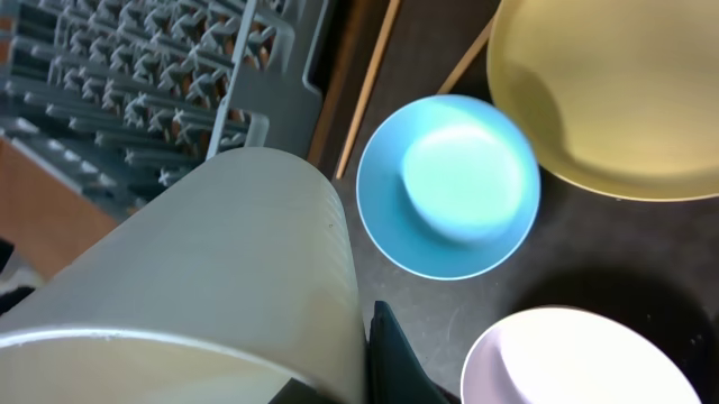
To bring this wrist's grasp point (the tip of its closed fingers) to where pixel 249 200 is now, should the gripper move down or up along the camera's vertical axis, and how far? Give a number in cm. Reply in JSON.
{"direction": "up", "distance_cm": 3.5}

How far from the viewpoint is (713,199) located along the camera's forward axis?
0.683 feet

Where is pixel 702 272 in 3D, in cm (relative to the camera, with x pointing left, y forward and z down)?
(-20.2, 21.1, 4.2)

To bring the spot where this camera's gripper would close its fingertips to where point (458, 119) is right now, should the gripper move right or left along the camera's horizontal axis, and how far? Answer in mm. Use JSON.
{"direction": "right", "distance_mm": 70}

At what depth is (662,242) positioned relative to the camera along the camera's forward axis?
0.719 ft

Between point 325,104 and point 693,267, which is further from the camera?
point 325,104

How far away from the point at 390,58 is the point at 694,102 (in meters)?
0.20

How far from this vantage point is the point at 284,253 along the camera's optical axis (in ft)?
0.25

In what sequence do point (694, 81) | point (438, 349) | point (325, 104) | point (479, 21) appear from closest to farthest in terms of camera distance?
1. point (694, 81)
2. point (479, 21)
3. point (438, 349)
4. point (325, 104)

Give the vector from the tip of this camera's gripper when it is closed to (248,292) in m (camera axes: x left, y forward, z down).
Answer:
(0.018, -0.034, -0.020)

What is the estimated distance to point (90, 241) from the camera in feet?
1.73

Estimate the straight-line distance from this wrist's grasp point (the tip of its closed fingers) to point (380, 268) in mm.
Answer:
215

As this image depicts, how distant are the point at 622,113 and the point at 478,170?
93mm

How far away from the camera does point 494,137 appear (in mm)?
241

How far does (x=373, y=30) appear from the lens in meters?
0.30

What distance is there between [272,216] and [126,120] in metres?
0.46

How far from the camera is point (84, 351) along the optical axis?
0.08m

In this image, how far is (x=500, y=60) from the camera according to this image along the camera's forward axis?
248mm

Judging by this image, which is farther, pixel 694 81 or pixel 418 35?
pixel 418 35

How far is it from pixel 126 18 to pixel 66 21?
154 mm

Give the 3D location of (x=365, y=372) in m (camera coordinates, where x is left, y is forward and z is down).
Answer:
(-0.002, 0.064, 0.030)

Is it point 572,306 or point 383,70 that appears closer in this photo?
point 572,306

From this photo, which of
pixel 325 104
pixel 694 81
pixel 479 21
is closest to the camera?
pixel 694 81

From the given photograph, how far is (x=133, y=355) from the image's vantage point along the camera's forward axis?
0.09 m

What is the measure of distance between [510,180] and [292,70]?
18.6cm

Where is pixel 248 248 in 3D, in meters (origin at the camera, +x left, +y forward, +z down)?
(0.021, 0.071, 0.009)

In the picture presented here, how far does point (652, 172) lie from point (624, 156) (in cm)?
1.7
